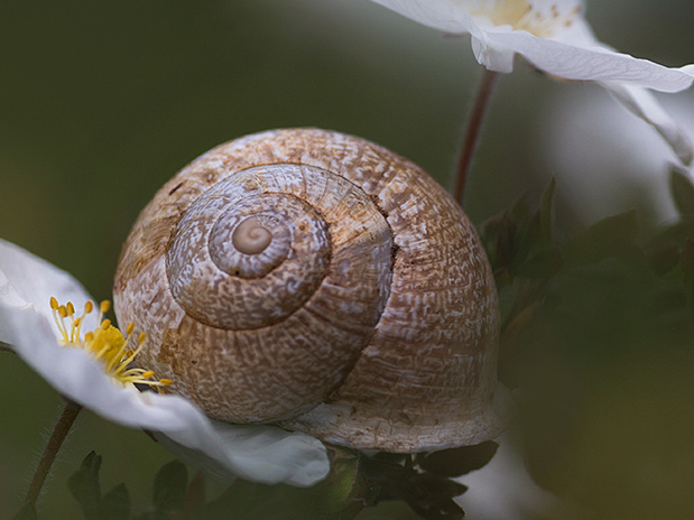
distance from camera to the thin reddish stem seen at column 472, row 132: 8.8 cm
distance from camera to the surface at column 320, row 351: 6.8 cm
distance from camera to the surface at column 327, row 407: 7.1 cm
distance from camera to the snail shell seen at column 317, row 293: 6.8 cm
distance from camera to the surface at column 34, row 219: 12.3 cm
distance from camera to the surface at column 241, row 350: 6.7 cm
